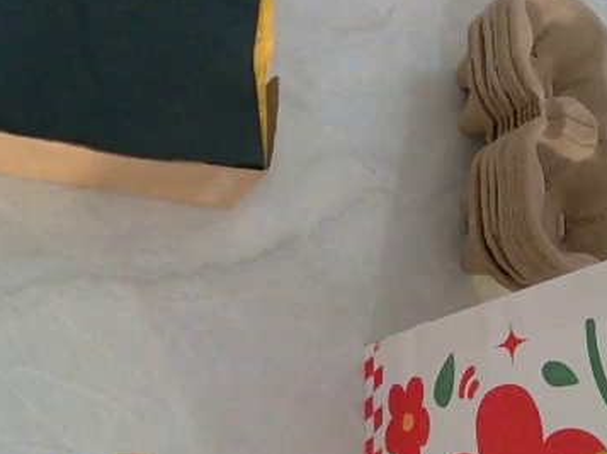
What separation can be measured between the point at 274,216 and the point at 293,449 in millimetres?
133

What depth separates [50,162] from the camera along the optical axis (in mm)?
323

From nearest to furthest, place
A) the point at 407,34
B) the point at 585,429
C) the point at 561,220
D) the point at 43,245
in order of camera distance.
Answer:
the point at 585,429 → the point at 43,245 → the point at 561,220 → the point at 407,34

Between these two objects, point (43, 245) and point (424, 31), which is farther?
point (424, 31)

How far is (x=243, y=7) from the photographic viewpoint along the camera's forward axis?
39.2cm

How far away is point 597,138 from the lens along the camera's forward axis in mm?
433

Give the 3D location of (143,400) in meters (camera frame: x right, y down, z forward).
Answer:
(-0.078, 0.085, 0.335)

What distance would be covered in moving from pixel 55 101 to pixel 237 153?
0.281 ft

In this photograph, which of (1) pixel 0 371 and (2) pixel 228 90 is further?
(2) pixel 228 90

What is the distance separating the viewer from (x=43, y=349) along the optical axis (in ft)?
1.062

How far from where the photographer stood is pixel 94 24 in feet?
1.126

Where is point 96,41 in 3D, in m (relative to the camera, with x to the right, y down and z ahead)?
(-0.101, -0.091, 0.340)

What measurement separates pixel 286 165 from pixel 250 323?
0.336 ft

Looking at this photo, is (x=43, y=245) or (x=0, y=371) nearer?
(x=0, y=371)

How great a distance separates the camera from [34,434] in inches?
12.23

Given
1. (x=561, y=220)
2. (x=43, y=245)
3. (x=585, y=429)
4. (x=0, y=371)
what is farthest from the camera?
(x=561, y=220)

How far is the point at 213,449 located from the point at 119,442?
4.6 centimetres

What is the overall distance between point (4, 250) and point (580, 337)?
0.263 meters

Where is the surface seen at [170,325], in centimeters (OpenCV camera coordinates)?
(-6.8, 5.1, 35.3)

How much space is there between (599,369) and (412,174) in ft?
0.800

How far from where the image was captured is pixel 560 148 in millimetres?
414

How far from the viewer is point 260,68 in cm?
38.7

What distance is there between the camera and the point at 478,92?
1.451 ft
